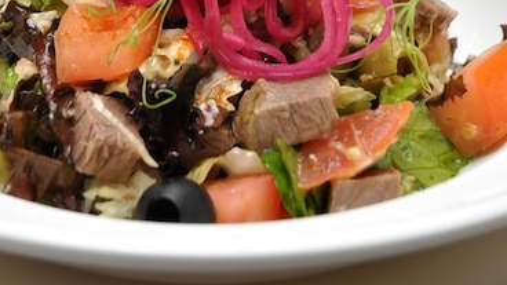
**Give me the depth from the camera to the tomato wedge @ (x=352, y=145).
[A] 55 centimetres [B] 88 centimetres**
A

